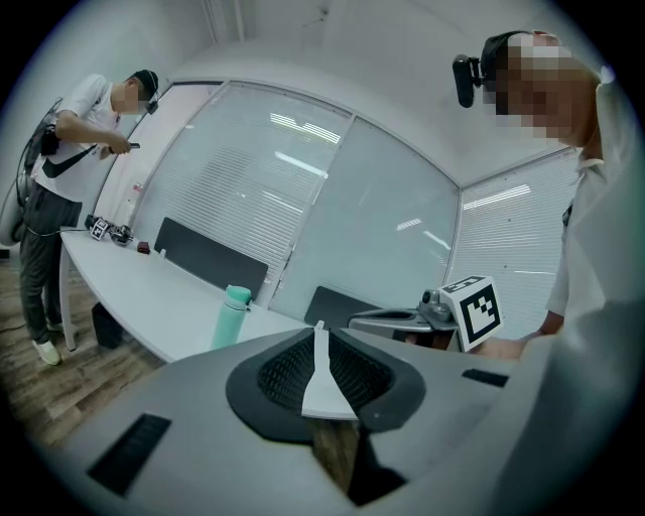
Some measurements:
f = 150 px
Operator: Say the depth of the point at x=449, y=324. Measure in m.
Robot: approximately 0.135 metres
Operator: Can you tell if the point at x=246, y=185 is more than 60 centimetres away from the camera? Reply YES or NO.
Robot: YES
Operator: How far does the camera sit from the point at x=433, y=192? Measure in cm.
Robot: approximately 112.1 centimetres
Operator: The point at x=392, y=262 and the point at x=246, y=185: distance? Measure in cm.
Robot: approximately 109.6 centimetres
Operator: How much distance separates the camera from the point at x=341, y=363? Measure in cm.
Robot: approximately 9.1 centimetres
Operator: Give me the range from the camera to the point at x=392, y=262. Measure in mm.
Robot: approximately 1010 millimetres
